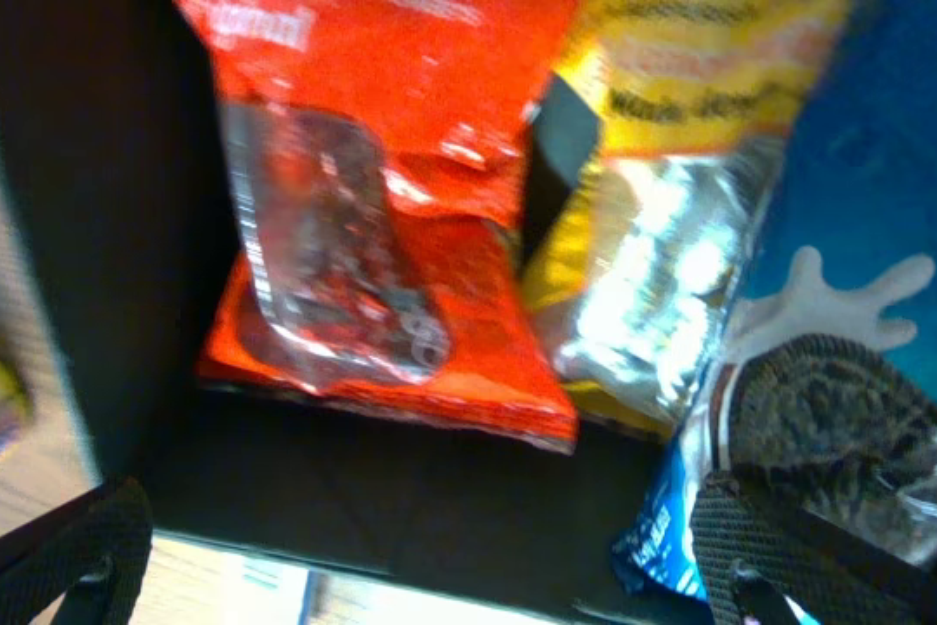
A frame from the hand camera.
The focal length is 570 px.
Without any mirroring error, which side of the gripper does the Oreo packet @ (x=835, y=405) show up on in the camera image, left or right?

right

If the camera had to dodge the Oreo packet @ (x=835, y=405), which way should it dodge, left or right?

left

